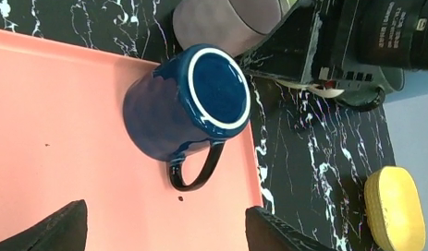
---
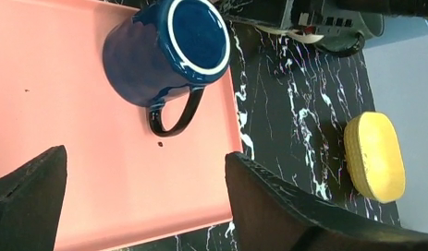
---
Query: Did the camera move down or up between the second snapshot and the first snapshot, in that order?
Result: Up
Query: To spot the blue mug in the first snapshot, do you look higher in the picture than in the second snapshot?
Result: No
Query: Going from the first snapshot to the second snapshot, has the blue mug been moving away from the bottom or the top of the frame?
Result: The bottom
